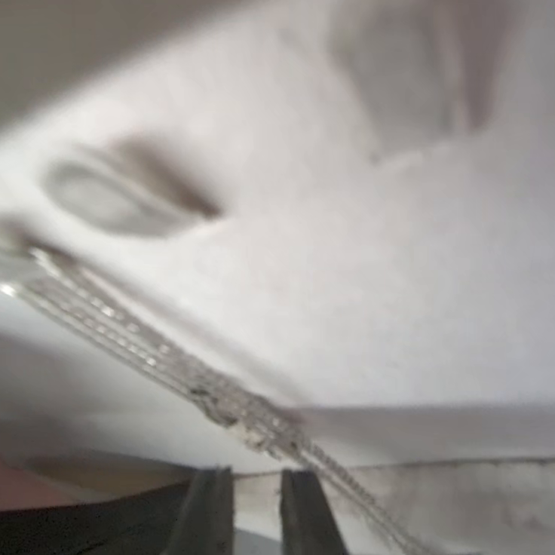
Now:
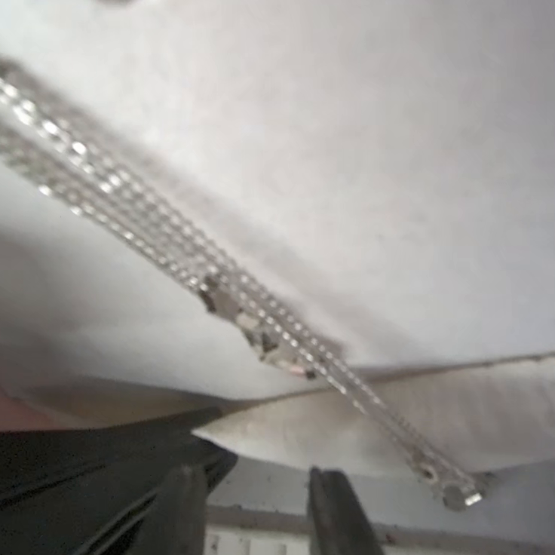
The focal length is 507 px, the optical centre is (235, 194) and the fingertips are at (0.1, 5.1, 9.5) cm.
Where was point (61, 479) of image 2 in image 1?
out of view
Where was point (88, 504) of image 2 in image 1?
out of view
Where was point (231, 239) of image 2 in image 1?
[239, 367]
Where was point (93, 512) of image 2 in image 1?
out of view
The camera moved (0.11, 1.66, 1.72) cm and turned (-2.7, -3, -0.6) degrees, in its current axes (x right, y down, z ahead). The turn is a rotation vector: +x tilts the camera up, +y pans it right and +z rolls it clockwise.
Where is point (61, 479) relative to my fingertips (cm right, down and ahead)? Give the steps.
Match in image 1: out of view, so can't triangulate
Depth by eye: about 13.3 cm
Right of the camera: about -4.6 cm
Down from the camera: about 7.0 cm
Offset = (right, down, depth) - fingertips = (-4.6, 7.0, 13.3) - (0.1, 5.1, 9.5) = (-4.7, 1.9, 3.8) cm
Between the fingers? no
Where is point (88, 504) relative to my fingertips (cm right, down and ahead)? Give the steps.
Match in image 1: out of view, so can't triangulate
Depth by eye: about 13.0 cm
Right of the camera: about -3.8 cm
Down from the camera: about 7.4 cm
Offset = (right, down, depth) - fingertips = (-3.8, 7.4, 13.0) - (0.1, 5.1, 9.5) = (-3.9, 2.3, 3.5) cm
Between the fingers? no
